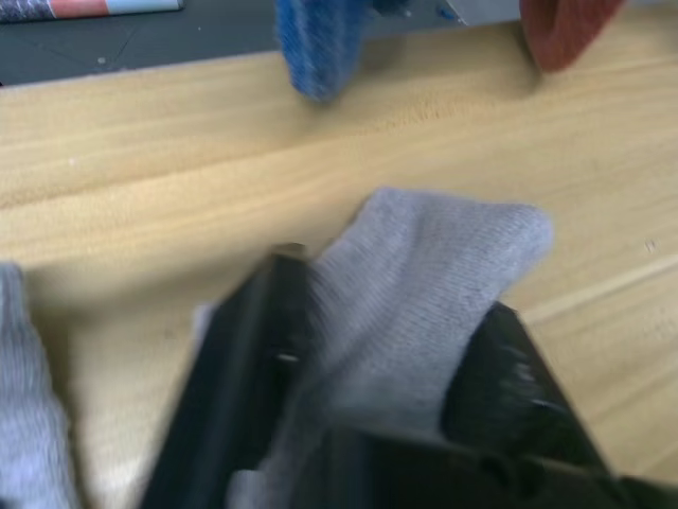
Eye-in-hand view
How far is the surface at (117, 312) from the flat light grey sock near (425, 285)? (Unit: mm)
80 millimeters
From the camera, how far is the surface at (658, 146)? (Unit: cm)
17.1 centimeters
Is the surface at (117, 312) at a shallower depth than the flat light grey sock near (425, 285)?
No
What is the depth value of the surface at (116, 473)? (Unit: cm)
9.5 centimeters
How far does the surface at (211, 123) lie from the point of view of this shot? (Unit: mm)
135 millimeters
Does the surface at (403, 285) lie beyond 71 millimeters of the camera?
Yes
